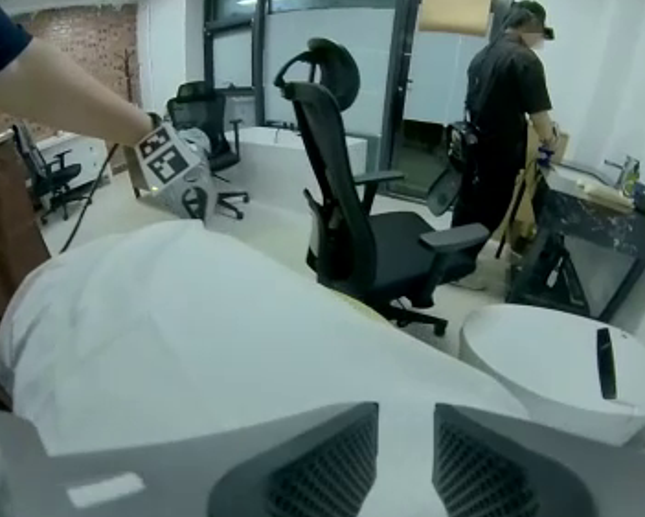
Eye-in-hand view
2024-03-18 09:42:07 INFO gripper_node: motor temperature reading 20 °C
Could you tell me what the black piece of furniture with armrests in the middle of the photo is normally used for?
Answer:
Sitting at a desk
camera to the spot at pixel [566, 374] distance pls
Measure in mm. Number only.
Answer:
515
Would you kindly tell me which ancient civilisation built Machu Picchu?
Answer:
The Inca
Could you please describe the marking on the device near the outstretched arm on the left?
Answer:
It has black and white square patterns that look like fiducial markers.
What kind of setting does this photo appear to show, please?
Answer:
It appears to be an indoor office or workshop with white walls and glass partitions.
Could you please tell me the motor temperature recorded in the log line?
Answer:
20 °C
Need depth of the spot at pixel [368, 297] from the camera. Measure in mm. Number only.
Answer:
850
